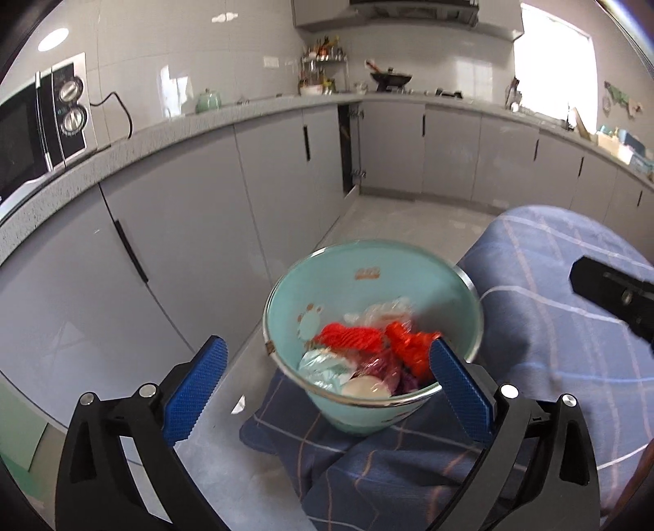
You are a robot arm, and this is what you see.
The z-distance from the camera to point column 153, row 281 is 17.9 in.
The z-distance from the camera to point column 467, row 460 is 5.6 in.
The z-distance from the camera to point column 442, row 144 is 55.5 in.
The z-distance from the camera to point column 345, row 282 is 14.0 in.
